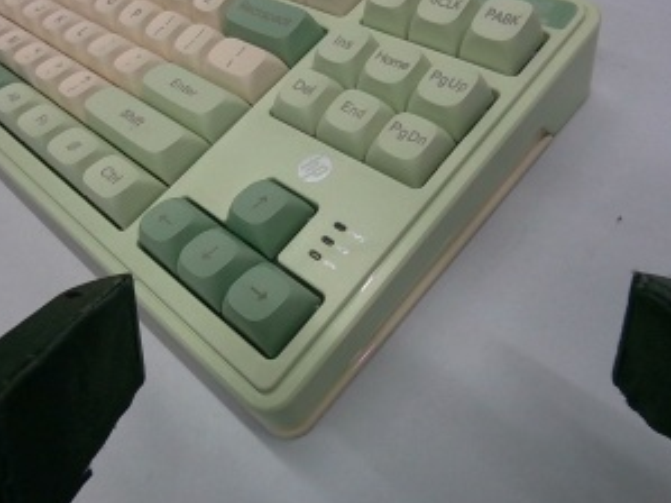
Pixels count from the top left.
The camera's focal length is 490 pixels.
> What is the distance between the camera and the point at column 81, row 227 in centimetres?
about 14.6 cm
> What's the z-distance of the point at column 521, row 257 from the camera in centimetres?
about 14.1 cm
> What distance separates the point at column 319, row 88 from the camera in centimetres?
about 14.5 cm
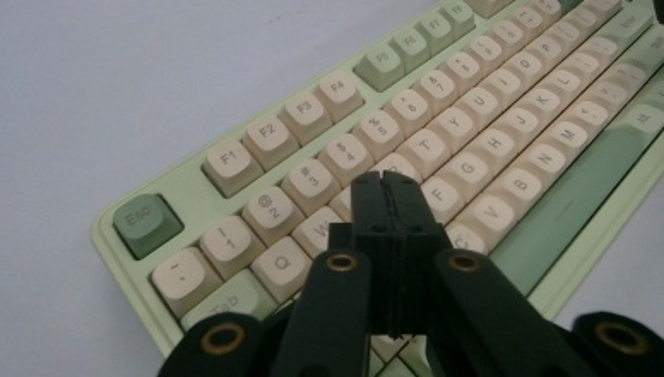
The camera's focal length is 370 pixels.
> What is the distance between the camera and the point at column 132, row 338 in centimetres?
about 15.0 cm
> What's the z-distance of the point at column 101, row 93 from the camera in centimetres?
about 22.1 cm
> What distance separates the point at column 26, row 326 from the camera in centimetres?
about 15.3 cm
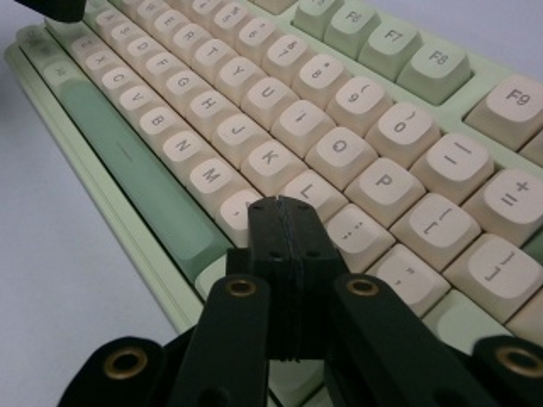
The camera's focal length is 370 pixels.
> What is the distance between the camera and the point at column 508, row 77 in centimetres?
about 12.0 cm
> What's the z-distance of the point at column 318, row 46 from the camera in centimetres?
about 15.3 cm
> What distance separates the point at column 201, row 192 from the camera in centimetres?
about 12.5 cm
